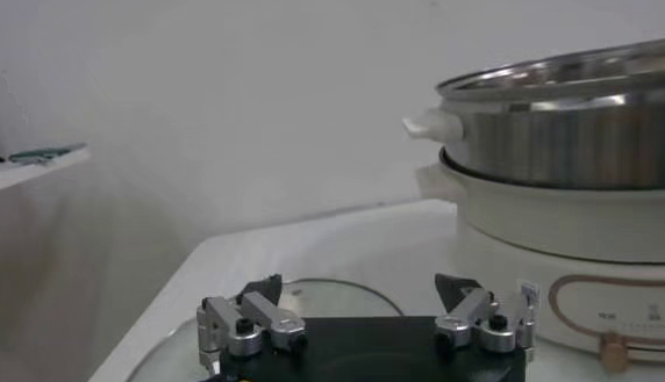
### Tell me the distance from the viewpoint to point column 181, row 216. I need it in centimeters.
Estimated at 72.1 cm.

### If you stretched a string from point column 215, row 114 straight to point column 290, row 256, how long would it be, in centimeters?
Just about 28.0 cm.

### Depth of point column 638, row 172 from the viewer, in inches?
9.2 in, roughly.

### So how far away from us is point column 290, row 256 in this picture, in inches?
23.0 in, roughly.

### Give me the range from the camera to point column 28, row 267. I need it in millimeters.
Roughly 758 mm from the viewpoint.

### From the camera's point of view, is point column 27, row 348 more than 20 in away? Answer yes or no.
yes

